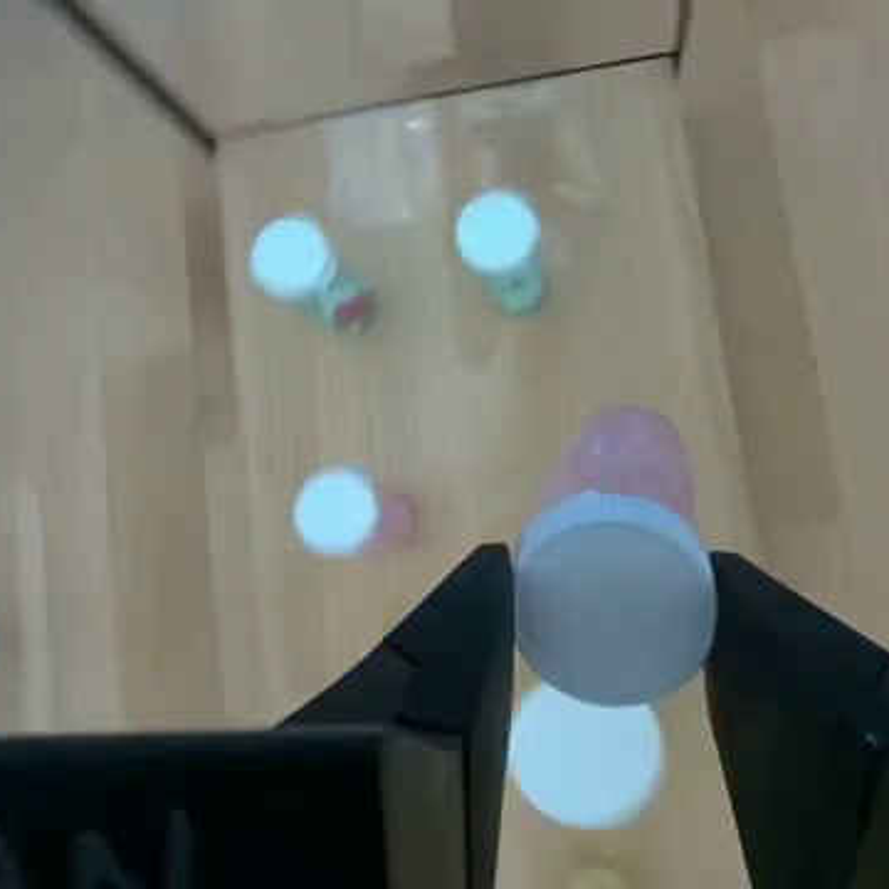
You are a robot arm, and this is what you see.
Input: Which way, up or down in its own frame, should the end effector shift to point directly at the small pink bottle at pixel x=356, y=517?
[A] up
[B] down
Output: [B]
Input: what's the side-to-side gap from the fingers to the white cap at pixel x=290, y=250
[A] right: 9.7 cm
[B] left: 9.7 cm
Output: [B]
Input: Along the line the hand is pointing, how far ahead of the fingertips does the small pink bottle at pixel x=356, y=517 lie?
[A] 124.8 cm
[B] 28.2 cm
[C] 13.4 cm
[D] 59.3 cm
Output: [C]
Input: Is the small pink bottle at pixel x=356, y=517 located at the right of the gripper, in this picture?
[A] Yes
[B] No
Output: [B]
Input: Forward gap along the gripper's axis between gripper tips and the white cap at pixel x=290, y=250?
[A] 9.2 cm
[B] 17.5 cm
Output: [B]
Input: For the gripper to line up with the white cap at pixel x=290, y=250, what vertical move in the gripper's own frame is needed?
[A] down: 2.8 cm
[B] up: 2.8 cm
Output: [B]
